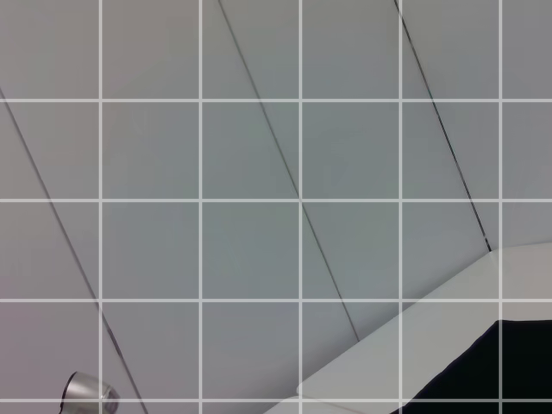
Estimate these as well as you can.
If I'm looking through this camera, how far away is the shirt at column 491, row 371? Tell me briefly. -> 65.7 centimetres from the camera.
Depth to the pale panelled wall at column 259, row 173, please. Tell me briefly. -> I'd estimate 95.1 centimetres.
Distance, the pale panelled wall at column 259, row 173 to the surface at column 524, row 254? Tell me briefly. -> It comes to 56.6 centimetres.
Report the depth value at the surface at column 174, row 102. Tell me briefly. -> It's about 88.8 centimetres away.
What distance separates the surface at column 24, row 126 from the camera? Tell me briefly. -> Maybe 78.0 centimetres.
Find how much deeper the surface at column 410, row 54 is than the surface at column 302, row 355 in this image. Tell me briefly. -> I'd say 18.3 centimetres.
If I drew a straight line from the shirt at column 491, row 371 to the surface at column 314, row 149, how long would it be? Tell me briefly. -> Somewhere around 51.4 centimetres.
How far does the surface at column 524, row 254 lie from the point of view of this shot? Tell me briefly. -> Close to 106.4 centimetres.
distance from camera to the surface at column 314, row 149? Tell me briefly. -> Close to 101.1 centimetres.
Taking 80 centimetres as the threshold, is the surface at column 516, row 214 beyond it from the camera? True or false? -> True.
